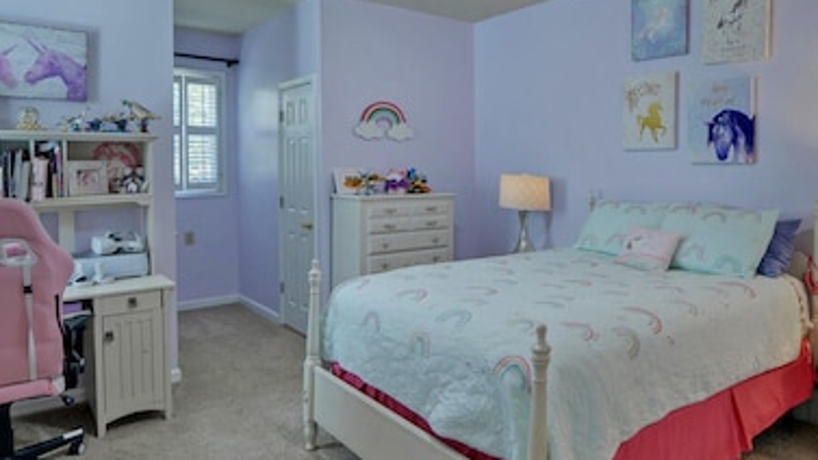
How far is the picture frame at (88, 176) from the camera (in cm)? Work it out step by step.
Edges: (64, 178), (108, 178)
Physical span ≈ 25.6 cm
Span in the image = 108 − 64 = 44 px
Focal length ≈ 580 px
Distance from the camera = focal length × physical span / span in the image = 580 × 25.6 / 44 = 337.5 cm
